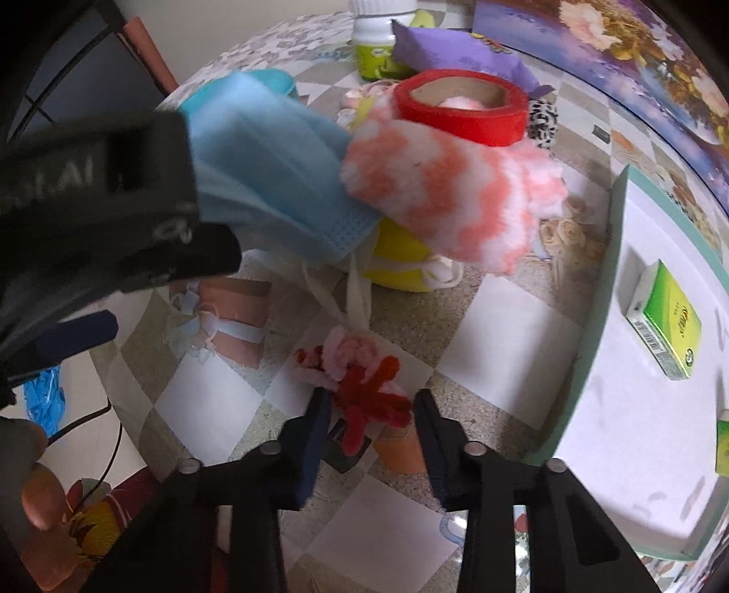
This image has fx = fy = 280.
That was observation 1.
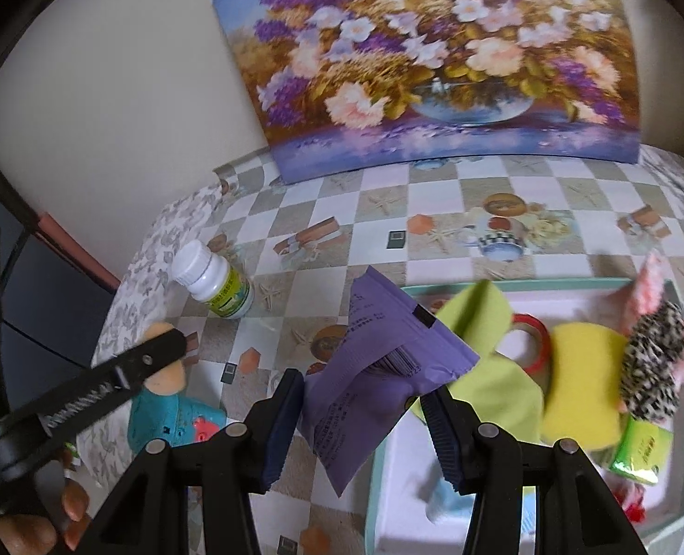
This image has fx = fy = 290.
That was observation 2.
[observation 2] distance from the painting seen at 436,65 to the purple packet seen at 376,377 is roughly 0.370 meters
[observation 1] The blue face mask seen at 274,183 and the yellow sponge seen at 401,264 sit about 0.058 meters from each other.
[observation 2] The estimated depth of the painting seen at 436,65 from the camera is 0.274 meters.
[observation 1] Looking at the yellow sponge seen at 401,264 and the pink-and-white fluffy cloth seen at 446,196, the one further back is the yellow sponge.
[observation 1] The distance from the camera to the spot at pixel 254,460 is 0.070 meters.
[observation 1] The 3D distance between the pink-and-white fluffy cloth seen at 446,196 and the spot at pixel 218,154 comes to 0.069 meters.
